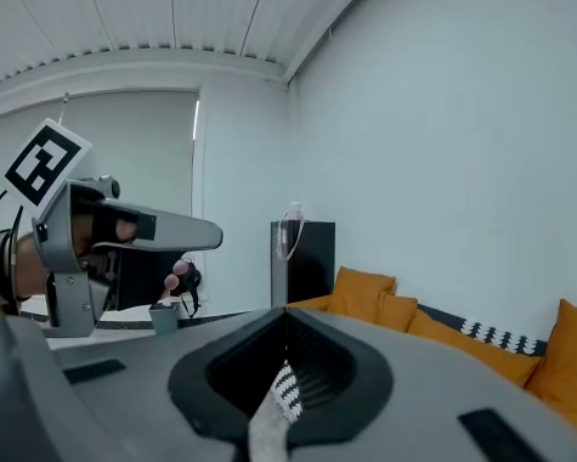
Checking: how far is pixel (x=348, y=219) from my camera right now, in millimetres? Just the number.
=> 1222
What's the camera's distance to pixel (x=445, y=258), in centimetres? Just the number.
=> 64.8
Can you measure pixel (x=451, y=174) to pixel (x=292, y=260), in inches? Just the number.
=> 39.8
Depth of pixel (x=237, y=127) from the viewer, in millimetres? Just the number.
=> 1638
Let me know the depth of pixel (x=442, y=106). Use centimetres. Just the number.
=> 56.4
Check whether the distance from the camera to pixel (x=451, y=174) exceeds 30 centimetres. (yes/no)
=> yes
